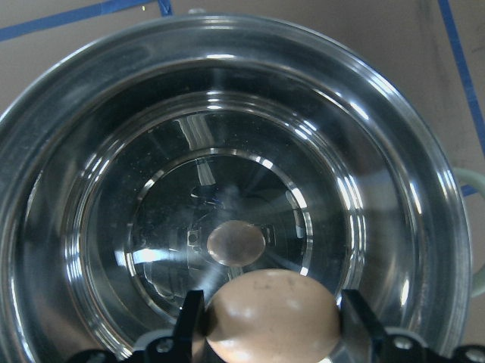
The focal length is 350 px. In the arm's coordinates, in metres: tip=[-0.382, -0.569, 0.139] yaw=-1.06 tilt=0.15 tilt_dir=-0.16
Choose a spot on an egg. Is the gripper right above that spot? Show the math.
Egg: pixel (273, 315)
Where the gripper would land: (271, 308)
Gap right in the image ≈ -0.003 m
Gap up in the image ≈ 0.006 m
Image right, in the arm's axes = (cos(yaw), sin(yaw)) = (cos(-1.06), sin(-1.06)) = (0.489, -0.872)
Image up, in the arm's axes = (-sin(yaw), cos(yaw)) = (0.872, 0.489)
Move = gap right × image right + gap up × image up = -0.003 × (0.489, -0.872) + 0.006 × (0.872, 0.489) = (0.004, 0.006) m
Target = tip + move = (-0.382, -0.569) + (0.004, 0.006) = (-0.378, -0.563) m
Distance to move = √(0.004² + 0.006²) = 0.007 m
Lined up (within 0.02 m)? 0.007 < 0.02, so yes
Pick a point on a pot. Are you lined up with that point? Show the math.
Pot: pixel (130, 166)
Where the gripper would land: (271, 308)
Gap right in the image ≈ -0.082 m
Gap up in the image ≈ 0.071 m
Image right, in the arm's axes = (cos(yaw), sin(yaw)) = (cos(-1.06), sin(-1.06)) = (0.489, -0.872)
Image up, in the arm's axes = (-sin(yaw), cos(yaw)) = (0.872, 0.489)
Move = gap right × image right + gap up × image up = -0.082 × (0.489, -0.872) + 0.071 × (0.872, 0.489) = (0.022, 0.106) m
Target = tip + move = (-0.382, -0.569) + (0.022, 0.106) = (-0.360, -0.463) m
Distance to move = √(0.022² + 0.106²) = 0.108 m
Lined up (within 0.02 m)? 0.108 ≥ 0.02, so no
